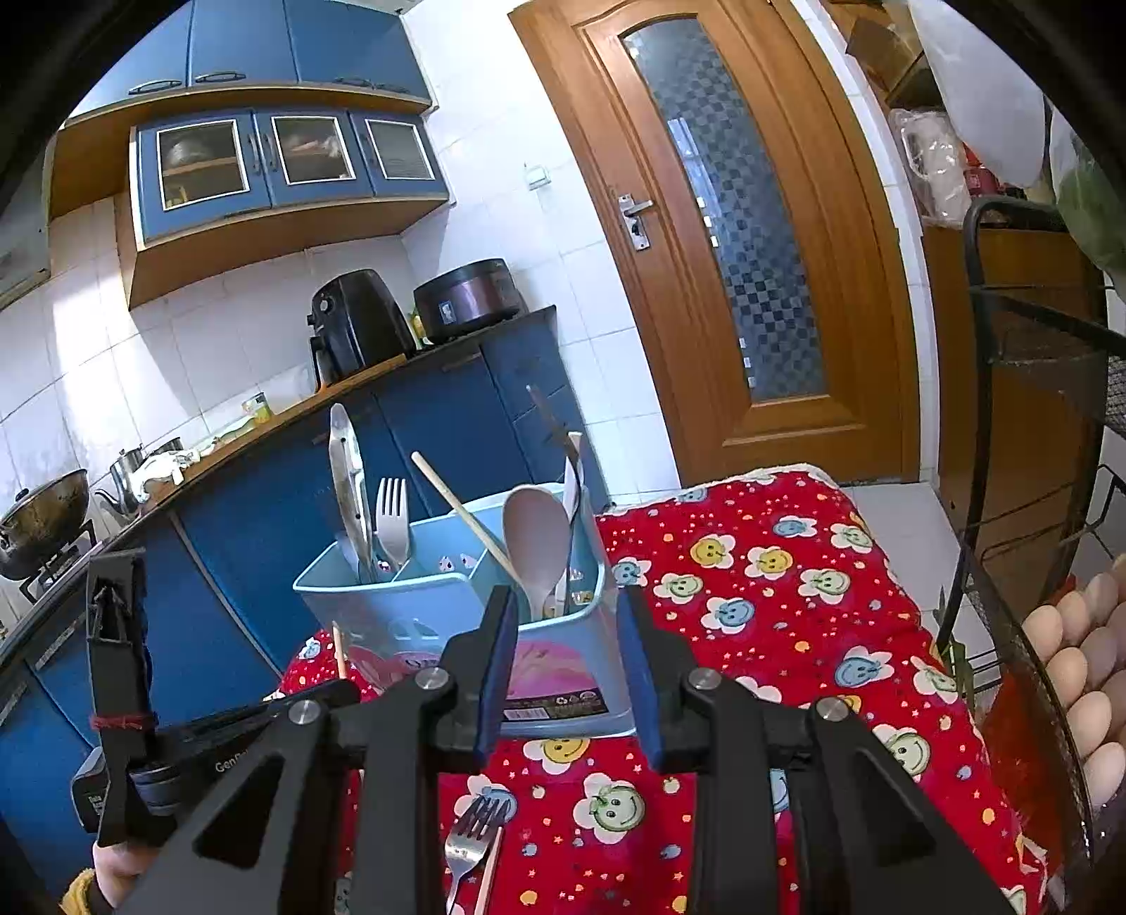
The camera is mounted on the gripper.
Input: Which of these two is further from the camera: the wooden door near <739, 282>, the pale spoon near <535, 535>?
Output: The wooden door.
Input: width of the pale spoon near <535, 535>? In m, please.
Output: 0.028 m.
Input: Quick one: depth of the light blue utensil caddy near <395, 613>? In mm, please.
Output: 203 mm.
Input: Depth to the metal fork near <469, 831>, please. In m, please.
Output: 0.176 m.
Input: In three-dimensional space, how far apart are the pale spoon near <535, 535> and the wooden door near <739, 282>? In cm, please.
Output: 121.0 cm.
